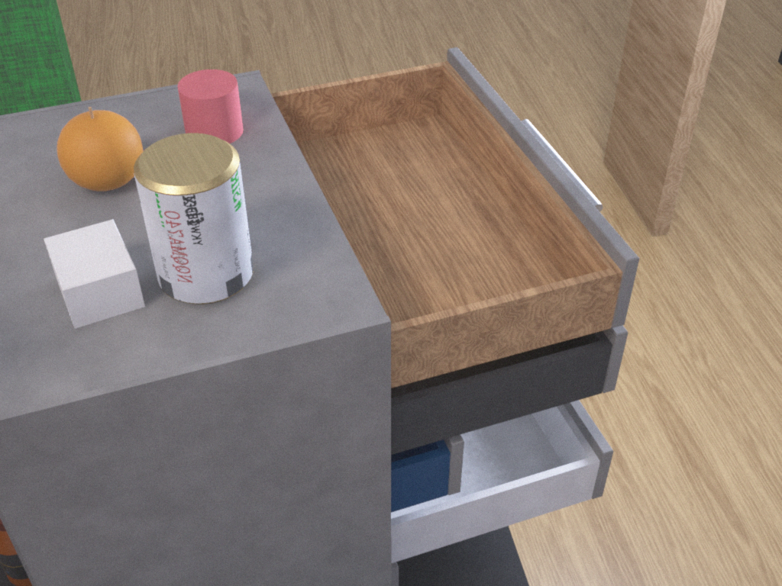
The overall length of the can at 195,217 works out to 5.0in.
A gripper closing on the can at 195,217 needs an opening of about 2.8in.
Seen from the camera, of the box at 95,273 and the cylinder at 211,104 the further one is the cylinder.
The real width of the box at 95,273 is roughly 2.1in.
